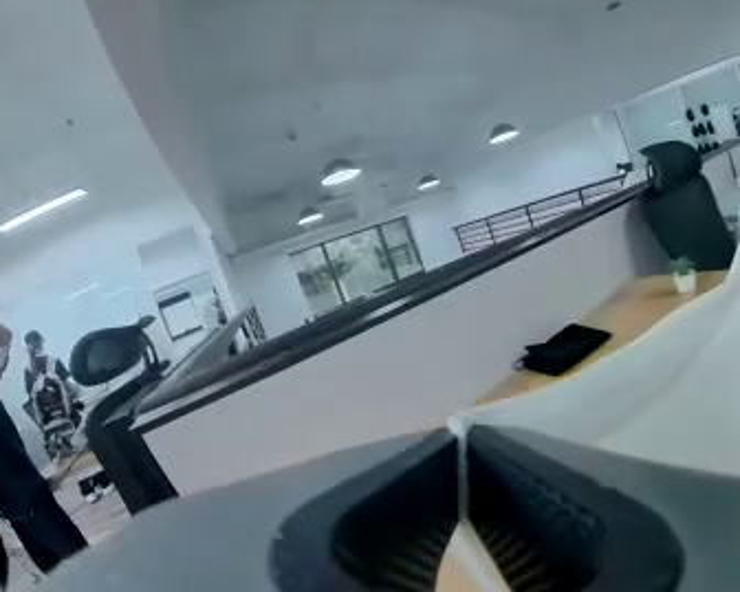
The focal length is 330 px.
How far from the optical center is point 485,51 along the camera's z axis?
12.591 feet

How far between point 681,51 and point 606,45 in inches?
44.95

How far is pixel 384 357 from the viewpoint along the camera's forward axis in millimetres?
577

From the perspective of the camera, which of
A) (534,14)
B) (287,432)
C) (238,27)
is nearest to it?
(287,432)

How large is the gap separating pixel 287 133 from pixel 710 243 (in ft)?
17.108

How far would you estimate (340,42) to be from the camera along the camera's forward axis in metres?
3.223

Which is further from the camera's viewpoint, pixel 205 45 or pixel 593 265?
pixel 205 45

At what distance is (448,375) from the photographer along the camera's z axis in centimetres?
61.6

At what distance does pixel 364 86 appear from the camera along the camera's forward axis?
4.157m

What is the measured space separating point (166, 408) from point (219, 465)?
0.378 feet

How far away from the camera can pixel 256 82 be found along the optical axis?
3511mm

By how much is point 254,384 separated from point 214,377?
0.291ft

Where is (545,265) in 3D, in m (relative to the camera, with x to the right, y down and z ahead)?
(0.409, -0.070, 0.706)

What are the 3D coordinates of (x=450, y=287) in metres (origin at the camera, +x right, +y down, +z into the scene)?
(0.152, -0.016, 0.623)

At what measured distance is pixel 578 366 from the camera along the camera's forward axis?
22.66 inches

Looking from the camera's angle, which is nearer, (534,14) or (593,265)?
(593,265)

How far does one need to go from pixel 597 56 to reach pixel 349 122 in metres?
4.105

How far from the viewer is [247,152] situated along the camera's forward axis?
489.0 centimetres

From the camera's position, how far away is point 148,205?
14.209 ft

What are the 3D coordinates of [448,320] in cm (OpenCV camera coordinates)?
(14.6, 4.7, 61.7)

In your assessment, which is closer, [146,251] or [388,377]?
[388,377]

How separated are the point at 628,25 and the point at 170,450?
6080 millimetres

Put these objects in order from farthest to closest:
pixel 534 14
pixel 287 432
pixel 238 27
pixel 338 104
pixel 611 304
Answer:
1. pixel 338 104
2. pixel 534 14
3. pixel 238 27
4. pixel 611 304
5. pixel 287 432
